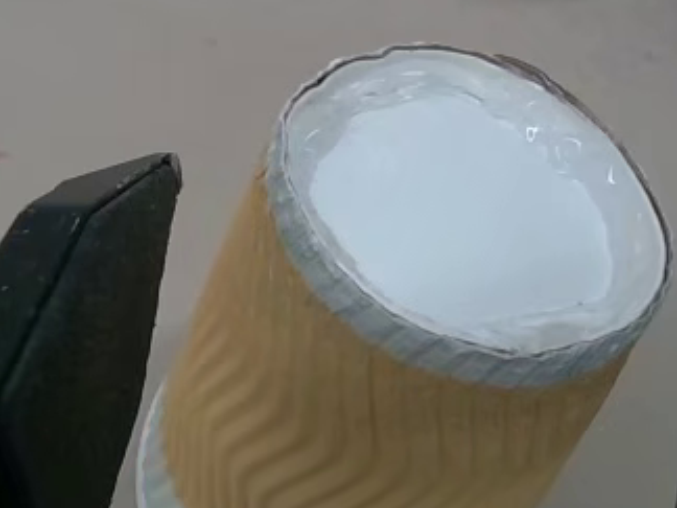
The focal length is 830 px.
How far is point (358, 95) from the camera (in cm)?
11.3
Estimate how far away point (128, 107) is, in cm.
20.7
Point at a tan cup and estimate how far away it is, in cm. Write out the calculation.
Pixel: (345, 458)
Edges: (211, 271), (575, 441)
Size in the image = √((575 − 211)² + (441 − 271)²) = 402 px
True size ≈ 5.5 cm
Distance from the camera = focal length × true size / size in the image = 830 × 5.5 / 402 = 11.4 cm
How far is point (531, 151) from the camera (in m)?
0.12
